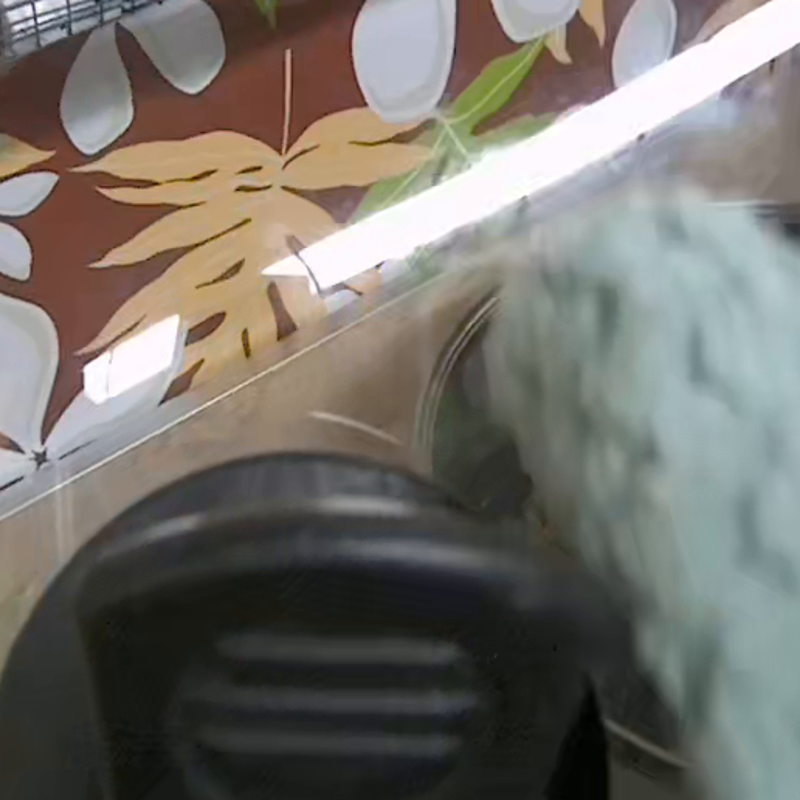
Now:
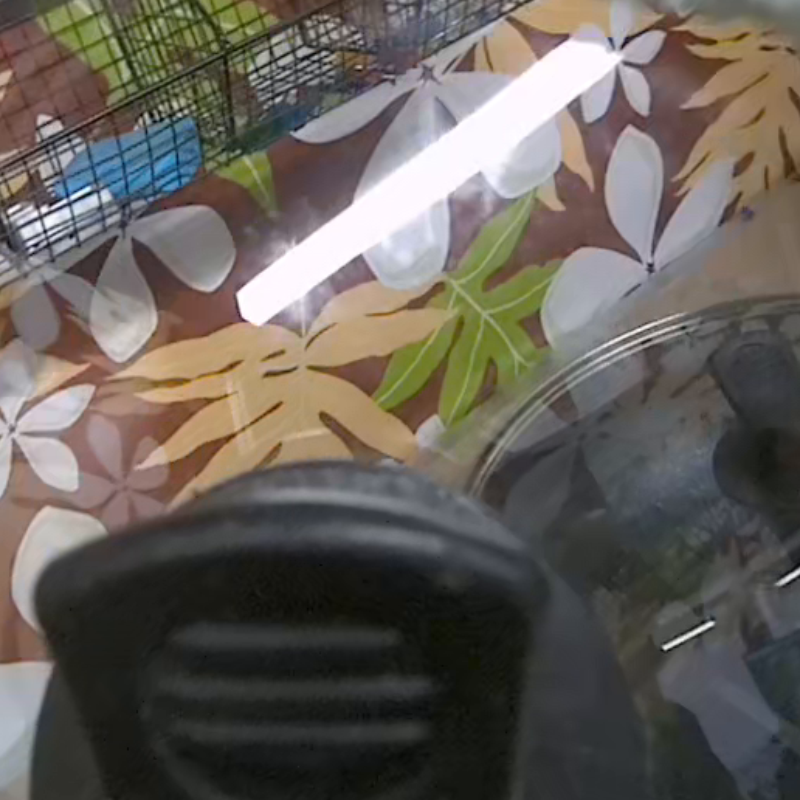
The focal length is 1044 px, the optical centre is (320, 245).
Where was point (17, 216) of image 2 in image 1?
out of view
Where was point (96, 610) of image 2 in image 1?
on the gripper
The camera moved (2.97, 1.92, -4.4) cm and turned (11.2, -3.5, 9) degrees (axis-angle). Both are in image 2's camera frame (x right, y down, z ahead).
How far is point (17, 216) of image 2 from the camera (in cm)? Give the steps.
In image 1: out of view, so can't triangulate
Depth by eye ≈ 58.3 cm
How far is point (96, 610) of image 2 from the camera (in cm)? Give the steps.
In image 1: it moves with the camera, so can't triangulate
Depth by eye ≈ 6.8 cm
